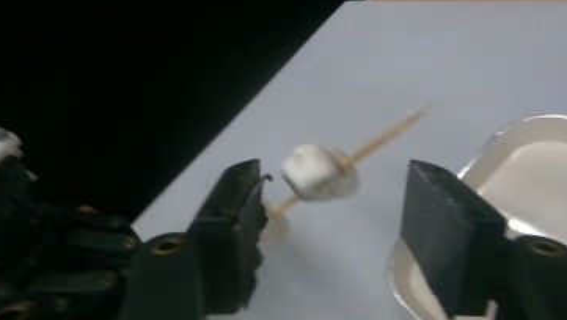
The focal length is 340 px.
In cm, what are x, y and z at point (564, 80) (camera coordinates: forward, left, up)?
(23.0, -19.7, 5.6)

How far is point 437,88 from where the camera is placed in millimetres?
294

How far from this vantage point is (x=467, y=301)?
0.07 meters

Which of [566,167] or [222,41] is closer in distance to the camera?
[566,167]

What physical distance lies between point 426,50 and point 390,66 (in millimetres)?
37

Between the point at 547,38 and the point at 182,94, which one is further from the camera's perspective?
the point at 182,94

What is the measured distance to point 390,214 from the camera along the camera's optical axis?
9.73 inches

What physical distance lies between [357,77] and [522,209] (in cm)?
22.1

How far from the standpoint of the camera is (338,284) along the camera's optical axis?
0.780 feet

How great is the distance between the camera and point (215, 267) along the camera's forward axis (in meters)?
0.07

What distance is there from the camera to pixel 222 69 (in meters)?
0.79

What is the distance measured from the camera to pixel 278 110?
423 millimetres

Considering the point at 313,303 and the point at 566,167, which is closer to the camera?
the point at 566,167

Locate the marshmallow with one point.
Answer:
(319,171)

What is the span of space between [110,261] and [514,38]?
34.0 cm

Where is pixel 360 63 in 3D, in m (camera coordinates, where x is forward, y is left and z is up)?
(0.383, -0.087, 0.109)

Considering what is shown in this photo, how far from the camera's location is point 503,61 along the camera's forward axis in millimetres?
270

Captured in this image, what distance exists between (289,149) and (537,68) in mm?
225
